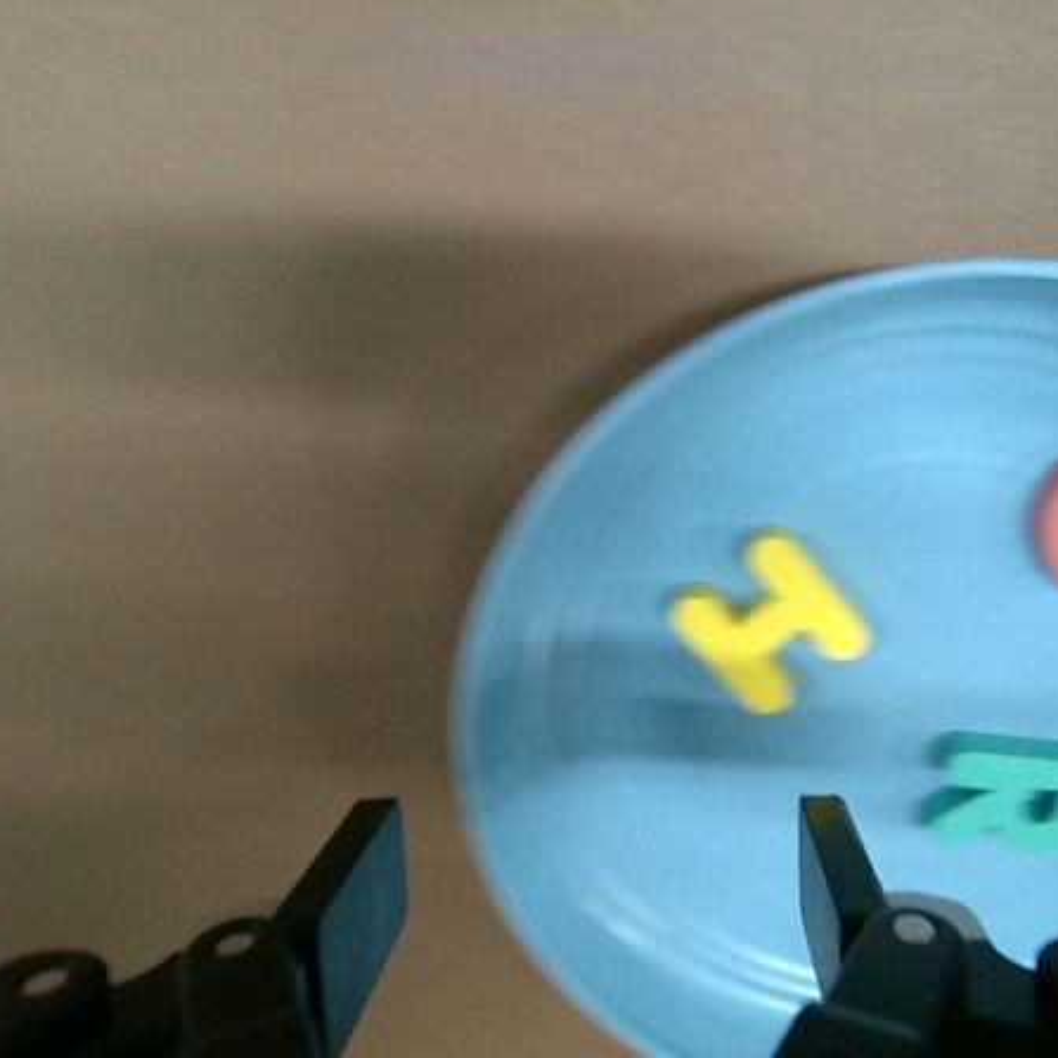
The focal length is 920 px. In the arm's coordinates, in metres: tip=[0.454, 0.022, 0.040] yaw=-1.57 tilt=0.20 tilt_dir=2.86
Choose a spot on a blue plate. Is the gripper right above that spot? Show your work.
Blue plate: pixel (888, 420)
Where the gripper would land: (620, 708)
Gap right in the picture ~ 0.055 m
Gap up in the picture ~ 0.065 m
Picture right, in the arm's axes = (cos(yaw), sin(yaw)) = (cos(-1.57), sin(-1.57)) = (0.001, -1.000)
Picture up, in the arm's axes = (-sin(yaw), cos(yaw)) = (1.000, 0.001)
Move = gap right * picture right + gap up * picture up = 0.055 * (0.001, -1.000) + 0.065 * (1.000, 0.001) = (0.065, -0.055) m
Target = tip + move = (0.454, 0.022) + (0.065, -0.055) = (0.519, -0.033) m
Length of the move = sqrt(0.065**2 + (-0.055)**2) = 0.085 m
Lined up (within 0.02 m)? 0.085 >= 0.02, so no
